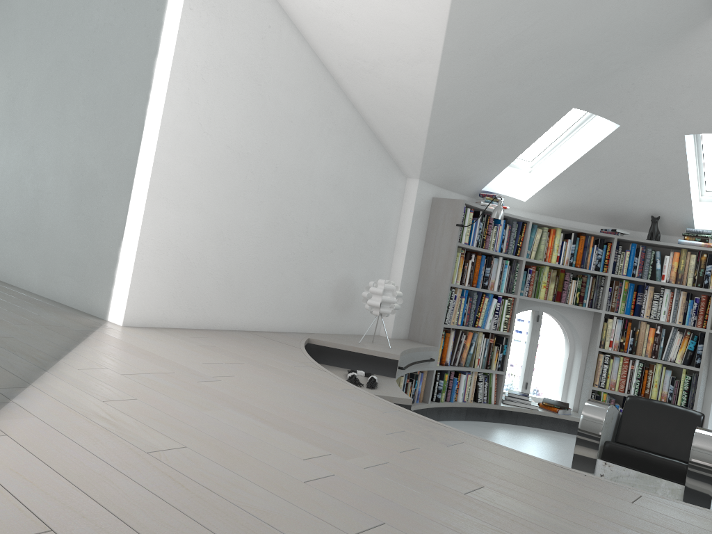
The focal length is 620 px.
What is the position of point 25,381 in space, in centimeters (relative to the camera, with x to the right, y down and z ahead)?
(-115, 46, 214)

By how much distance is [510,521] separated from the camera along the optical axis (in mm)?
1637

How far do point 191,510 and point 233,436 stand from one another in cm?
58

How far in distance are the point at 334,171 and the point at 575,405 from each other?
12.3 ft

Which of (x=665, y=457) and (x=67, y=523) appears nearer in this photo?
(x=67, y=523)

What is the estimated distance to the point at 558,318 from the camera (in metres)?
6.71

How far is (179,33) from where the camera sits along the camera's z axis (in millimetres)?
3702

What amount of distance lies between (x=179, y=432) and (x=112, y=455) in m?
0.30

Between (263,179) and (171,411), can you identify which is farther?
(263,179)

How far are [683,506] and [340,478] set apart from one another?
1198mm

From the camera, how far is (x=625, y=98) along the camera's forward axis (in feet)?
17.0

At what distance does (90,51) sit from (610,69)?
3882 millimetres

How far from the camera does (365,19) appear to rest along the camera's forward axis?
4048 mm

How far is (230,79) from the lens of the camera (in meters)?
4.03

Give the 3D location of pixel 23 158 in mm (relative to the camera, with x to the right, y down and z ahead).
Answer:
(-2569, -699, 4768)

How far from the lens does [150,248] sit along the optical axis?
3726 mm

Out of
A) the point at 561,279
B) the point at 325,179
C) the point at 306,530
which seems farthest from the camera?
the point at 561,279

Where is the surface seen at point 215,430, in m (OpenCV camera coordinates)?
(-0.45, 0.58, 1.97)

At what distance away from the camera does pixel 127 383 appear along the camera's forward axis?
2355 millimetres

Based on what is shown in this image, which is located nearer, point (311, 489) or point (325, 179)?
point (311, 489)

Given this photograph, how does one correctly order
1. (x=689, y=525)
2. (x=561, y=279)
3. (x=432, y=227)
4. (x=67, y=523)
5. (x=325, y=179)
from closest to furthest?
(x=67, y=523) < (x=689, y=525) < (x=325, y=179) < (x=432, y=227) < (x=561, y=279)

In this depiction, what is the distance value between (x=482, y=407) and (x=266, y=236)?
2.95 m

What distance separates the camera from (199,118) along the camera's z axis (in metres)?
3.88
